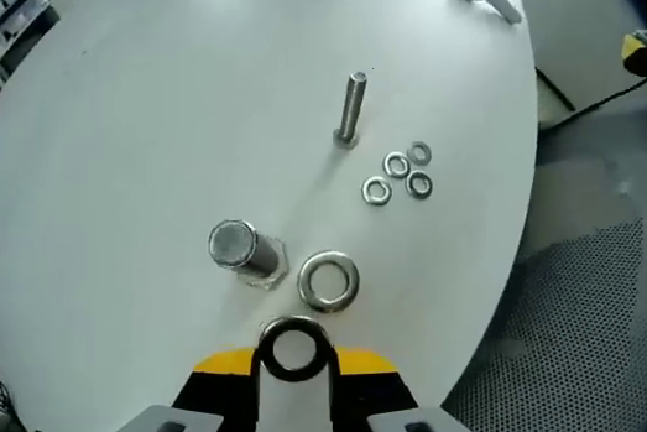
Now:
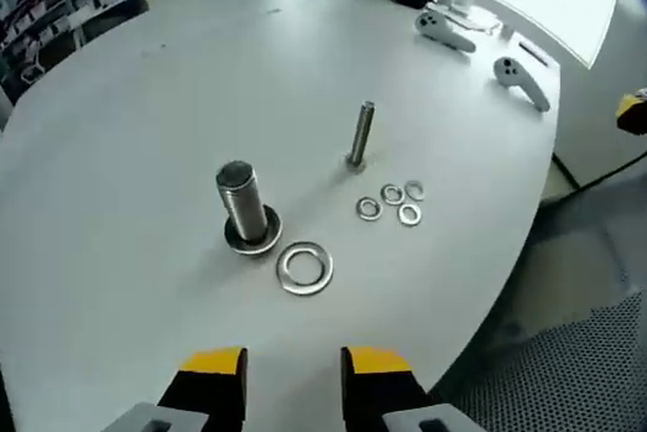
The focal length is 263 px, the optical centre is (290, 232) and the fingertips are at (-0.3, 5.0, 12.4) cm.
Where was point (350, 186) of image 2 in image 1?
[349, 165]
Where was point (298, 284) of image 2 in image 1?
[326, 300]
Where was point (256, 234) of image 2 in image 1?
[269, 267]
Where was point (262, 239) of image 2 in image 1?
[275, 268]
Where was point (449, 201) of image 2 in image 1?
[455, 155]
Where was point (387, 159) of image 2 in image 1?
[379, 121]
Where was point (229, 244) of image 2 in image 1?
[244, 279]
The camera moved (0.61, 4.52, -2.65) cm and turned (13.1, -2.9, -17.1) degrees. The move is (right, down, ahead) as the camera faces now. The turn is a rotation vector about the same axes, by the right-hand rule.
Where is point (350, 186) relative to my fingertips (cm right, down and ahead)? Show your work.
Same point in image 1: (349, 165)
Lens distortion: small
With the camera's turn undone = (349, 165) rotated by (-13.1, 2.9, 17.1) degrees = (370, 247)
Parallax in y = 247 - 186 = 61 px
Pixels from centre = 247 - 232 = 15 px
Depth = (focal length * move down - pixels from centre * move ahead) / parallax = (263 * 4.52 - 15 * (-2.65)) / 61 = (1188.76 - (-39.75)) / 61 = 1228.51 / 61 = 20.1 cm
Right of the camera: about 4.7 cm
Down from the camera: about -3.7 cm
From the fingertips = (right, down, depth) - fingertips = (4.7, -3.7, 20.1) - (-0.3, 5.0, 12.4) = (5.0, -8.7, 7.7) cm
Between the fingers? no
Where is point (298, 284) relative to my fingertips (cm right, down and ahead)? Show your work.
Same point in image 1: (326, 300)
Lens distortion: small
With the camera's turn undone = (326, 300) rotated by (-13.1, 2.9, 17.1) degrees = (310, 380)
Parallax in y = 380 - 284 = 96 px
Pixels from centre = 380 - 232 = 148 px
Depth = (focal length * move down - pixels from centre * move ahead) / parallax = (263 * 4.52 - 148 * (-2.65)) / 96 = (1188.76 - (-392.2)) / 96 = 1580.96 / 96 = 16.5 cm
Right of the camera = (x - centre x) * depth / focal length = (298 - 290) * 16.5 / 263 = 0.5 cm
Down from the camera = (y - centre y) * depth / focal length = (284 - 232) * 16.5 / 263 = 3.3 cm
From the fingertips = (right, down, depth) - fingertips = (0.5, 3.3, 16.5) - (-0.3, 5.0, 12.4) = (0.8, -1.7, 4.1) cm
Between the fingers? no
